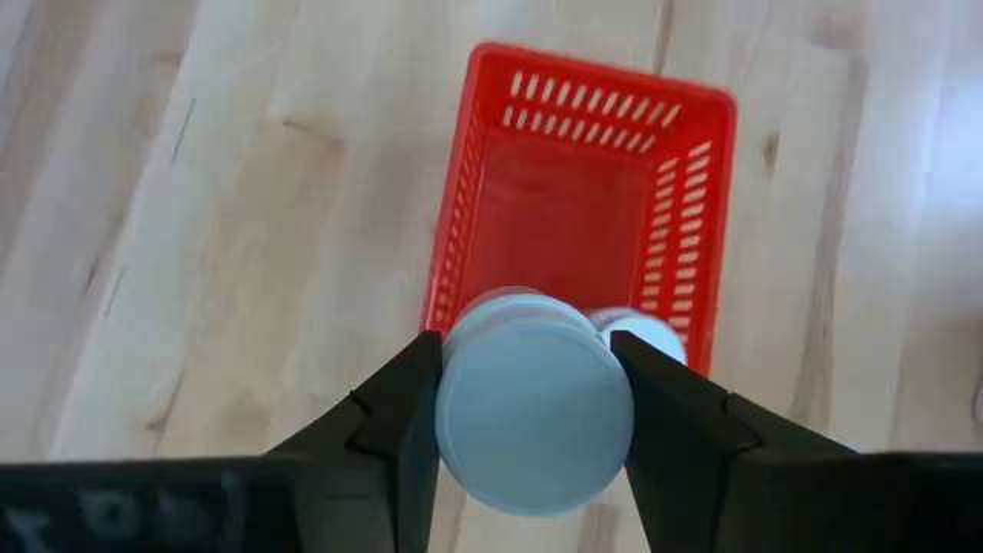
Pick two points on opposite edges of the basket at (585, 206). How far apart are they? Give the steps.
Physical size ≈ 11.0 cm
Edges: (445, 183), (723, 229)
Apparent size = √((723 − 445)² + (229 − 183)²) = 282 px
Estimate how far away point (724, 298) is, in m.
0.26
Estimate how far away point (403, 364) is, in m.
0.09
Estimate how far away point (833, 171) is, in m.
0.27
